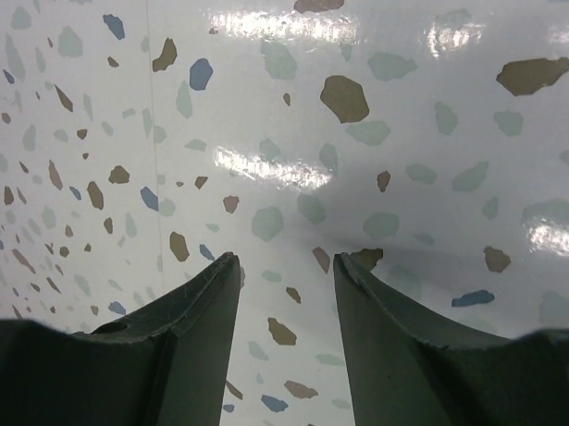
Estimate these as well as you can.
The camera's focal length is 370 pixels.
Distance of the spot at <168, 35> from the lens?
Approx. 0.171 m
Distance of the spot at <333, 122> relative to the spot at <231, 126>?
Approx. 0.050 m
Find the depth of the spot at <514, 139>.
Approx. 0.121 m
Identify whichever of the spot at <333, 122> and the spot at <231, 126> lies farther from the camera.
The spot at <231, 126>
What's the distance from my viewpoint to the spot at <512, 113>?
Approx. 0.119 m
